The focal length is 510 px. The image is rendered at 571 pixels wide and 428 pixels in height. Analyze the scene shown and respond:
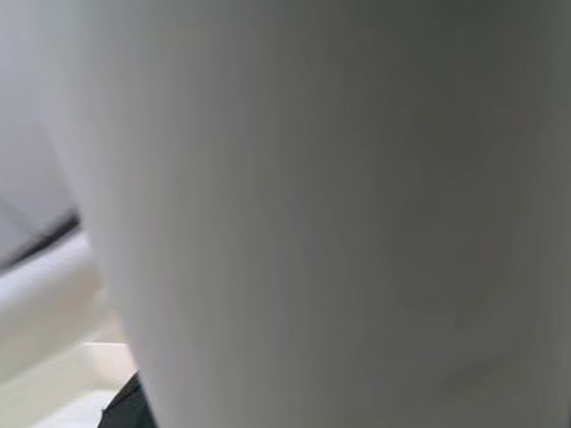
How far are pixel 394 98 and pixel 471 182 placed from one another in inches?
0.44

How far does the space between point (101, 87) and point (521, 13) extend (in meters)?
0.041

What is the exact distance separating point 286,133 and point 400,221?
0.014m

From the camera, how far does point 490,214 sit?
0.165ft

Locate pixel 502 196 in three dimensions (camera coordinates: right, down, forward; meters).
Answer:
(0.022, -0.002, 0.050)

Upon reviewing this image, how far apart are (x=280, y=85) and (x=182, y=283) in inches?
0.96

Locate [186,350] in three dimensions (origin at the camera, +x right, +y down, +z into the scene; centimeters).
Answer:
(-1.2, 1.6, 6.0)

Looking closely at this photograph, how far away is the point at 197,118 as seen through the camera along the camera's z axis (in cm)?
5.0

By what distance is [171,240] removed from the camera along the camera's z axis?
0.182 feet

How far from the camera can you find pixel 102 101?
5.3 cm

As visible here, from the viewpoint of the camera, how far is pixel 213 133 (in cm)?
5.0

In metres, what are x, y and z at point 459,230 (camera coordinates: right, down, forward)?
(0.018, 0.002, 0.050)

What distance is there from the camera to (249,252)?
0.052 metres

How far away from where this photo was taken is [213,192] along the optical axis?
0.168 ft

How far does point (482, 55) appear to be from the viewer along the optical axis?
4.7 centimetres

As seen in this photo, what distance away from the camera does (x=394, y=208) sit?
0.049m
